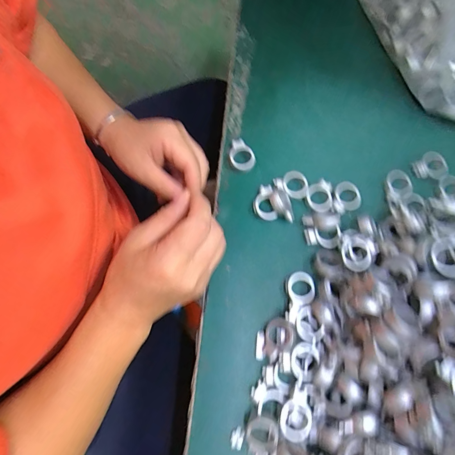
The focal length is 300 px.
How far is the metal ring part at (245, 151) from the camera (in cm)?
32.2
